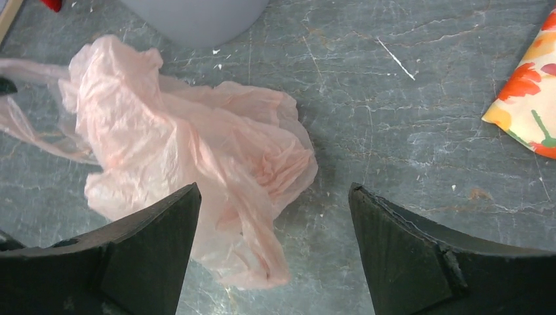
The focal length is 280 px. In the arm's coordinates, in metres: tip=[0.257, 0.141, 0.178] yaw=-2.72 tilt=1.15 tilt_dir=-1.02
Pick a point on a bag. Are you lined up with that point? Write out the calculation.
Bag: pixel (170, 134)
Where the gripper would land if it went straight down: (316, 210)
Offset right in the image ≈ -0.066 m
Offset up in the image ≈ 0.037 m
Image right, in the arm's axes = (cos(yaw), sin(yaw)) = (cos(-2.72), sin(-2.72)) = (-0.912, -0.409)
Image up, in the arm's axes = (-sin(yaw), cos(yaw)) = (0.409, -0.912)
Move = offset right × image right + offset up × image up = -0.066 × (-0.912, -0.409) + 0.037 × (0.409, -0.912) = (0.075, -0.007) m
Target = tip + move = (0.257, 0.141) + (0.075, -0.007) = (0.332, 0.134) m
Distance to move = √(0.075² + (-0.007)²) = 0.075 m
Lined up (within 0.02 m)? 0.075 ≥ 0.02, so no
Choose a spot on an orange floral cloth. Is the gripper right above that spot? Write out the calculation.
Orange floral cloth: pixel (522, 111)
Where the gripper would land if it went straight down: (316, 210)
Offset right in the image ≈ 0.189 m
Offset up in the image ≈ 0.082 m
Image right, in the arm's axes = (cos(yaw), sin(yaw)) = (cos(-2.72), sin(-2.72)) = (-0.912, -0.409)
Image up, in the arm's axes = (-sin(yaw), cos(yaw)) = (0.409, -0.912)
Move = offset right × image right + offset up × image up = 0.189 × (-0.912, -0.409) + 0.082 × (0.409, -0.912) = (-0.139, -0.152) m
Target = tip + move = (0.257, 0.141) + (-0.139, -0.152) = (0.118, -0.011) m
Distance to move = √((-0.139)² + (-0.152)²) = 0.206 m
Lined up (within 0.02 m)? 0.206 ≥ 0.02, so no
